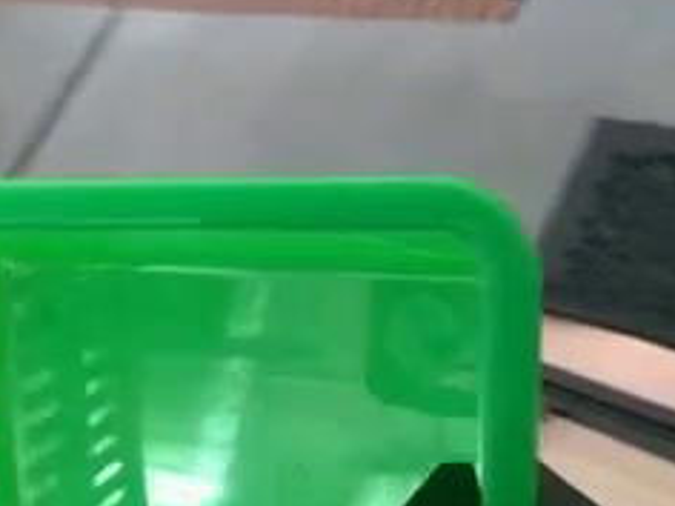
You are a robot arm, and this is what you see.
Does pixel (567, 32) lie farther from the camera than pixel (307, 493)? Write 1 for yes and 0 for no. 1
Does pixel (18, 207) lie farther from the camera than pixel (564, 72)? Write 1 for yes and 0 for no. 0
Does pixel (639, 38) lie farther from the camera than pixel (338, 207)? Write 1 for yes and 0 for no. 1
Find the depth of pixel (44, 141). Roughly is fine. 2.7 m
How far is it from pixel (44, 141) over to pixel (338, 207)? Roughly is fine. 2.7 m
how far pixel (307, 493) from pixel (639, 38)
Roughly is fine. 1.6 m
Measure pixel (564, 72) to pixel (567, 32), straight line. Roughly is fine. 0.1 m
